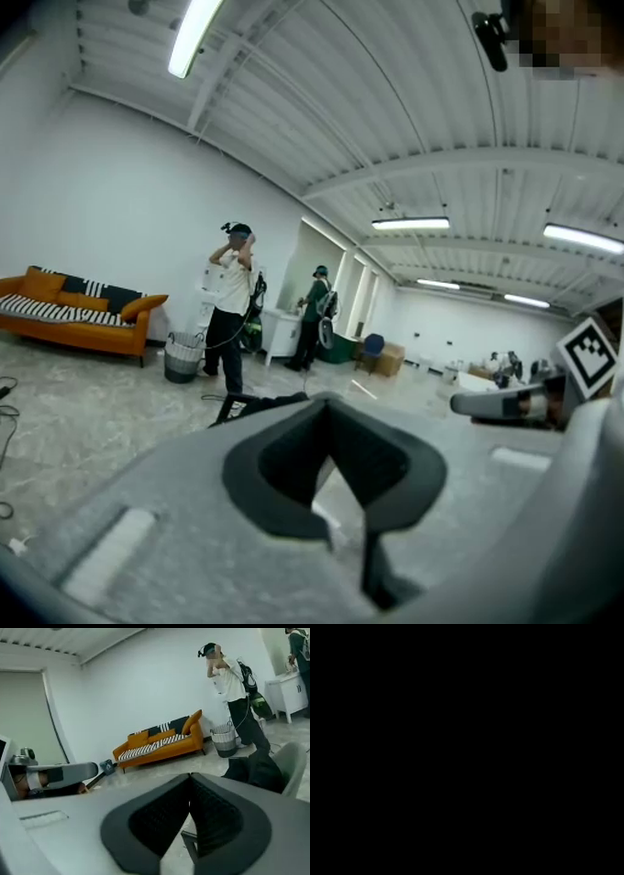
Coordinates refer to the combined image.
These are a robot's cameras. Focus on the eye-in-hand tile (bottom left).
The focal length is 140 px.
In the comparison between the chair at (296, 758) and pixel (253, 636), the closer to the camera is the chair at (296, 758).
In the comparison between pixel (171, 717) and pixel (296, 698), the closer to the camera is pixel (296, 698).
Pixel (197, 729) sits 8 ft from the camera.
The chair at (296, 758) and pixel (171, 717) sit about 9 ft from each other.
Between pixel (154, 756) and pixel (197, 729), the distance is 3 ft.
